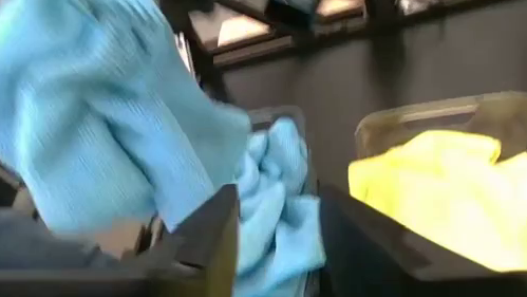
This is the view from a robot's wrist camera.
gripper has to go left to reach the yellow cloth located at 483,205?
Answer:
nope
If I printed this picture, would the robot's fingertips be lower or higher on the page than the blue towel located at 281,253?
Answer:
The robot's fingertips are higher in the picture.
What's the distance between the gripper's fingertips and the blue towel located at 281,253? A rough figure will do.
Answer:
The gap is 22 centimeters.
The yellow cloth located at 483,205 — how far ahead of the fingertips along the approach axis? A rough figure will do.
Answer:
14 centimeters or so.
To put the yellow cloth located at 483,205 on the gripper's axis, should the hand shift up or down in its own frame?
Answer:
Move the gripper down.
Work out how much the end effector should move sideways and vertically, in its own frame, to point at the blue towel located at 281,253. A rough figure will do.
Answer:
Go 2 centimeters to the right and 15 centimeters down.
